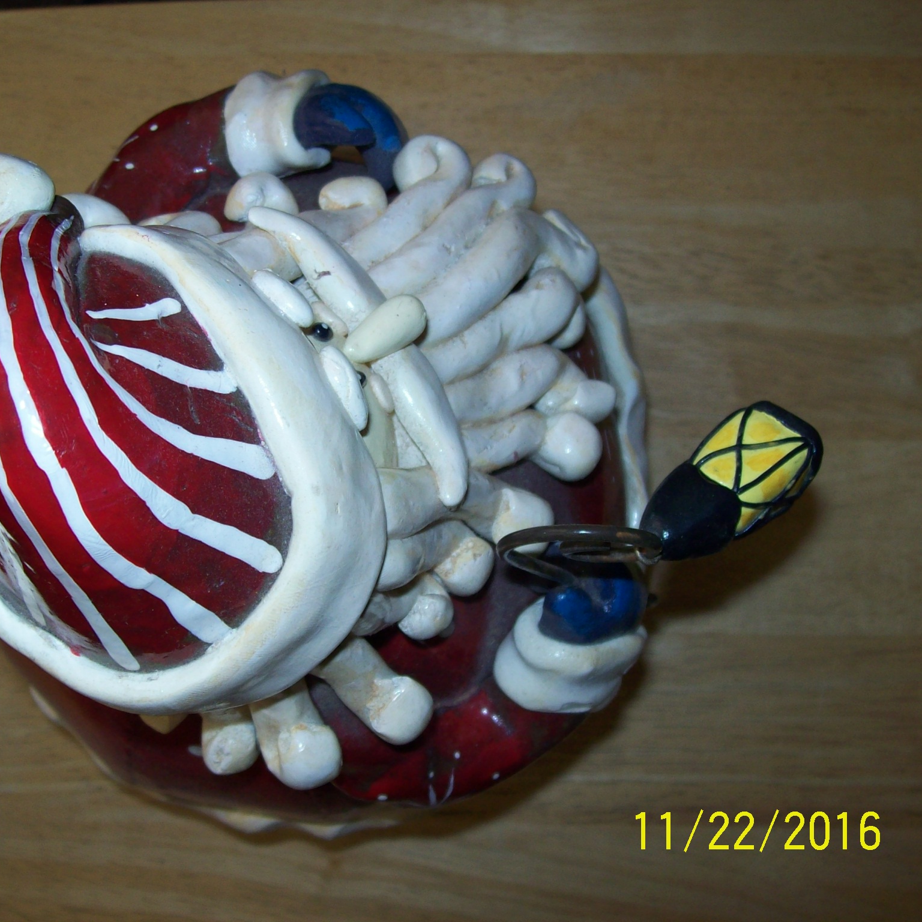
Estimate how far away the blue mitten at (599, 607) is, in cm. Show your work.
Opposite edges: (543, 603), (646, 602)
Physical size ≈ 3.1 cm
Size in the image = √((646 − 543)² + (603 − 602)²) = 103 px
Focal length ≈ 1280 px
Depth = focal length × physical size / size in the image = 1280 × 3.1 / 103 = 38.5 cm
